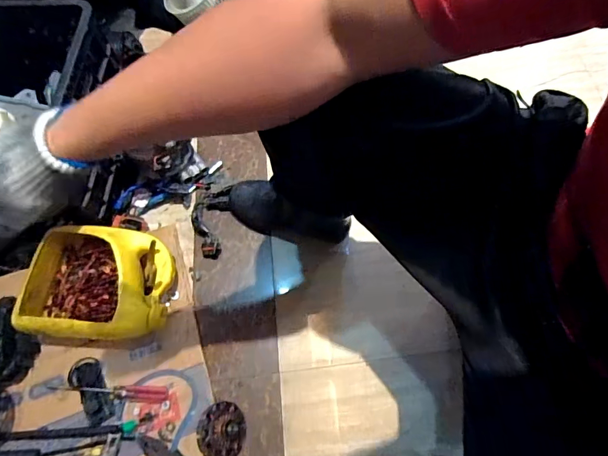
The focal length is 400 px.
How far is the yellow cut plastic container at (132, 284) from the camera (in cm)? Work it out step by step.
Opposite edges: (22, 284), (176, 283)
Actual span ≈ 26.9 cm
Span in the image = √((176 − 22)² + (284 − 283)²) = 154 px
Depth = focal length × actual span ÷ span in the image = 400 × 26.9 ÷ 154 = 69.9 cm
